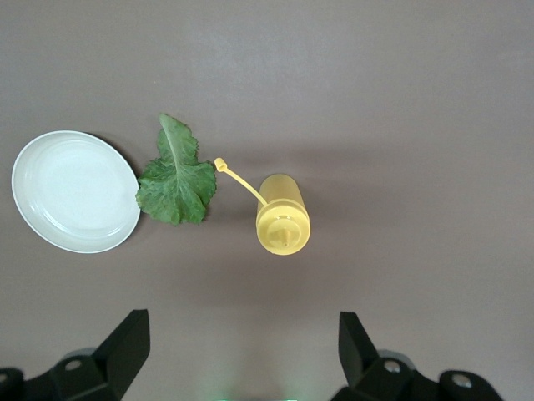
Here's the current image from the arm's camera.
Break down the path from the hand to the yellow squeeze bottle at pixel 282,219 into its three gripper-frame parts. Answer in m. 0.027 to the right, 0.018 up, 0.196 forward
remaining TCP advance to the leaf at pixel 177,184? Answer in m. 0.347
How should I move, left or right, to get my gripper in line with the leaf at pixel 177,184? left
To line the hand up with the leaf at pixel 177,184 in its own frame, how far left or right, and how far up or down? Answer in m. 0.129 to the left, 0.047 up
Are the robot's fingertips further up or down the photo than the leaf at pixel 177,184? down
